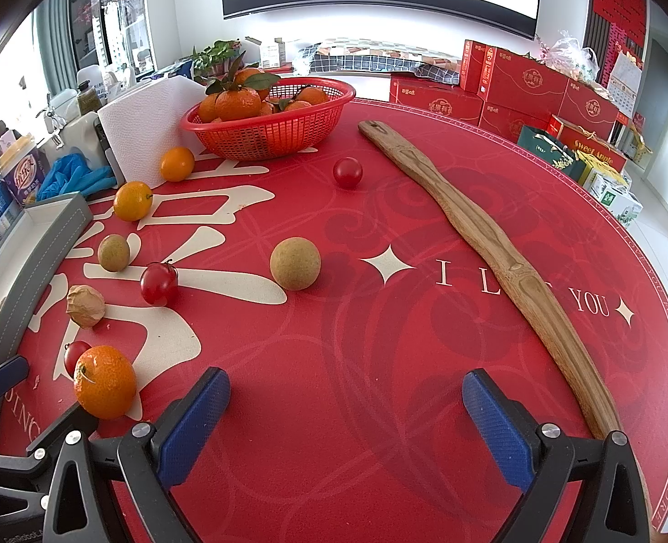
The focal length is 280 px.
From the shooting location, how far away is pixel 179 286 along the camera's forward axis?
0.15 meters

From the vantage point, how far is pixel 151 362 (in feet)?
0.38

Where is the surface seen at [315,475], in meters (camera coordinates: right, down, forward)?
(-0.008, 0.077, 0.086)

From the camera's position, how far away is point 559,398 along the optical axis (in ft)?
0.31

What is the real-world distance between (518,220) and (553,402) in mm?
137

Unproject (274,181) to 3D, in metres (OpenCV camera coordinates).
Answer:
(-0.047, -0.071, 0.209)

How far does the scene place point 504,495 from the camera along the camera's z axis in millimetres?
71

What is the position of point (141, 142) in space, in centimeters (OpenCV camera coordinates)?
(-17.4, -11.9, 19.0)

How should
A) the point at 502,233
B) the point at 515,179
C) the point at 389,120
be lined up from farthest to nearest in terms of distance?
1. the point at 389,120
2. the point at 515,179
3. the point at 502,233

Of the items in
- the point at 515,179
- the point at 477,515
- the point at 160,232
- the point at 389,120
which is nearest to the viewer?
the point at 477,515

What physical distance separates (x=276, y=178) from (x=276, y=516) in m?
0.22

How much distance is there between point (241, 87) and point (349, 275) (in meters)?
0.19

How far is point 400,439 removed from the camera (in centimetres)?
9.4

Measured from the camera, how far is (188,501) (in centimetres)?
7.4

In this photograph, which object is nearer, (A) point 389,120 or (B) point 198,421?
(B) point 198,421

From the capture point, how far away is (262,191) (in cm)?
20.1

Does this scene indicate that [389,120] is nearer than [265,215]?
No

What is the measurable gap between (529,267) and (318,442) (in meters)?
0.15

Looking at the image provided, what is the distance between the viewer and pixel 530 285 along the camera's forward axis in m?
0.13

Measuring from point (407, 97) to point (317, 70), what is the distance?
1.584ft

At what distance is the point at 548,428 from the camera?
0.06 metres

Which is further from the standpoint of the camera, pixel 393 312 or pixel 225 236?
pixel 225 236

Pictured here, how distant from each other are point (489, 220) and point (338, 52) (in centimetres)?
141.6
